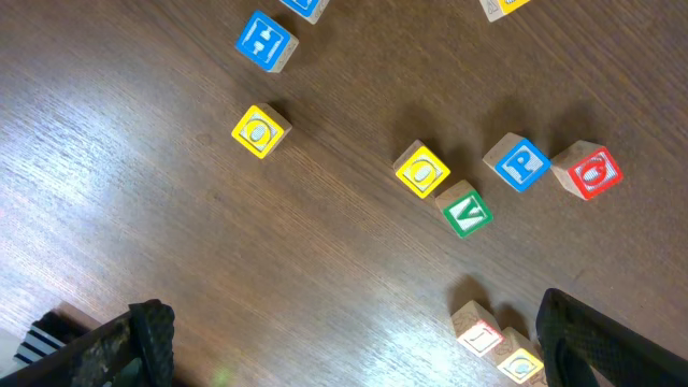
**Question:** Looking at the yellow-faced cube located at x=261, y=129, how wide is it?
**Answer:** 3.2 cm

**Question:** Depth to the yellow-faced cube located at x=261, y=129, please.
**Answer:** 26.3 cm

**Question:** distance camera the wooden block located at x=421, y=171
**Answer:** 26.3 cm

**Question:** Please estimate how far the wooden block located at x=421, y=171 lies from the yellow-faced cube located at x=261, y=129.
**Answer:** 12.5 cm

